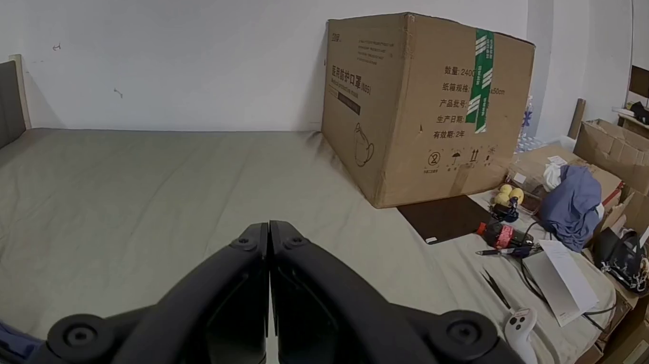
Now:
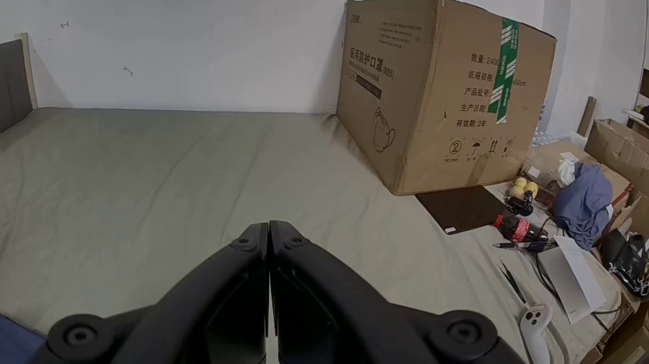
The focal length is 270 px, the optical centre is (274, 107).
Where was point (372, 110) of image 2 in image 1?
[353, 125]
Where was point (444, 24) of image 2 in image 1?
[415, 40]
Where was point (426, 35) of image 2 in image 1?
[398, 51]
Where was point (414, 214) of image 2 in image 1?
[395, 225]
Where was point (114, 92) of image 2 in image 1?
[104, 114]
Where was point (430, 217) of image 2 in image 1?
[411, 228]
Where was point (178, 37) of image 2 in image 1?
[166, 60]
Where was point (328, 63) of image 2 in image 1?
[312, 82]
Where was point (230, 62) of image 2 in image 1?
[216, 84]
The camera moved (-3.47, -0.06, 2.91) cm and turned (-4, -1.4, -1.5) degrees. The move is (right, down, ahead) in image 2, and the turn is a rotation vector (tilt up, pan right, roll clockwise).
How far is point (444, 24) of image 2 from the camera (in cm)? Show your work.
In image 1: (415, 40)
Lens distortion: too large to triangulate
Estimated depth: about 49.0 cm
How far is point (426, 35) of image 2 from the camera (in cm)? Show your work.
In image 1: (398, 51)
Lens distortion: too large to triangulate
Estimated depth: about 52.4 cm
